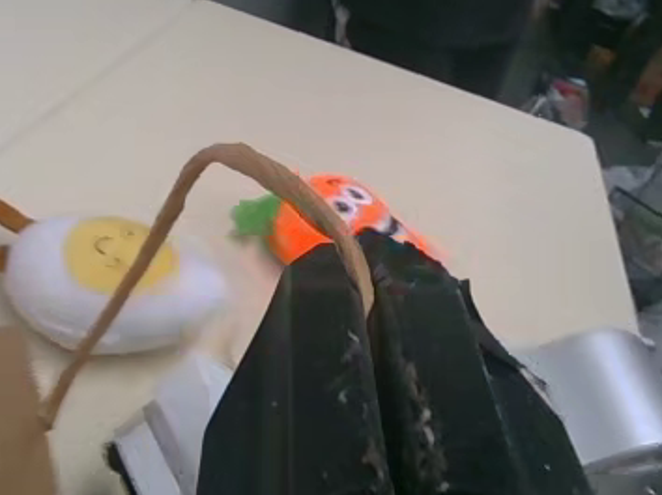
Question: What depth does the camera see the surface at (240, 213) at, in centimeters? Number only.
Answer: 42.2

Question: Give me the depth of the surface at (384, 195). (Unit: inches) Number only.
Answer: 18.9

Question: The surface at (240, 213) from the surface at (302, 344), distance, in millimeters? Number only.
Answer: 358

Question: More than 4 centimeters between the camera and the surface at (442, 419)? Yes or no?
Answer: yes

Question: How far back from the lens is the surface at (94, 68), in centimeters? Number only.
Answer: 50.9

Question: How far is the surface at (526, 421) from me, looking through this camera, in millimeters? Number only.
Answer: 67

